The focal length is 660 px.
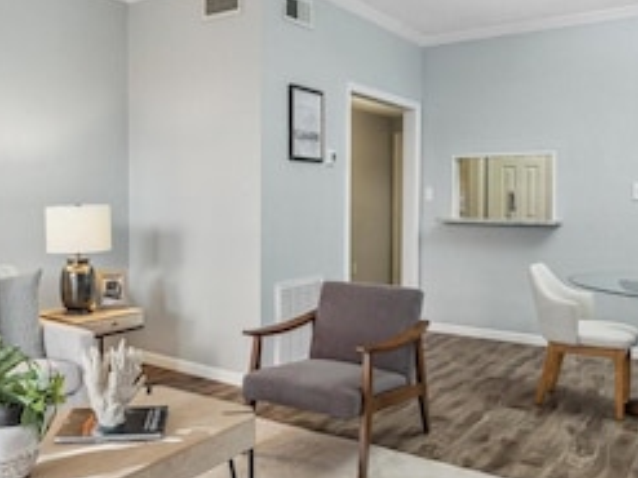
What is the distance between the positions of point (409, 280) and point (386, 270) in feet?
4.26

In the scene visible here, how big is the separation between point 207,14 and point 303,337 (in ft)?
7.33

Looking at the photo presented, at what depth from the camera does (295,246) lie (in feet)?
14.5

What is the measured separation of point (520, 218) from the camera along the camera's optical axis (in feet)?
17.8

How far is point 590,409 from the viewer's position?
12.6 ft

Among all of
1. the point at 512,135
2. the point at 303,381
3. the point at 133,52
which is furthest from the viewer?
the point at 512,135

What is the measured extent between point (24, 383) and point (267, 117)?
105 inches

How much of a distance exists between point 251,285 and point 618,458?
219 cm

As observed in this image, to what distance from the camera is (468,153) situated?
570cm

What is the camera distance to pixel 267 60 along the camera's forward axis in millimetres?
4028

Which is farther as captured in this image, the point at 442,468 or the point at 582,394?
the point at 582,394

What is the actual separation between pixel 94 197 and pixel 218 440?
109 inches

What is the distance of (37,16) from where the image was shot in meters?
3.98

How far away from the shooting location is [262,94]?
13.2 ft

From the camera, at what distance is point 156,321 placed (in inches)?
182

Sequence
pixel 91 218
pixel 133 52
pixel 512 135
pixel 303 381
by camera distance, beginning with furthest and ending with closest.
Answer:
1. pixel 512 135
2. pixel 133 52
3. pixel 91 218
4. pixel 303 381

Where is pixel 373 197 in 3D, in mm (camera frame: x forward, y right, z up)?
(6999, 553, 461)

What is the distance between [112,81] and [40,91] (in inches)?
23.4

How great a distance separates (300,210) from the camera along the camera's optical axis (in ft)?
14.6

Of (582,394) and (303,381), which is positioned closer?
(303,381)

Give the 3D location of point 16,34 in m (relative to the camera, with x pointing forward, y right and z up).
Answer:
(3.87, -1.85, 1.25)

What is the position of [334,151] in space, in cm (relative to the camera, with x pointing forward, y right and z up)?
(476, 10, 65)

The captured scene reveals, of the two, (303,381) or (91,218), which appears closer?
(303,381)
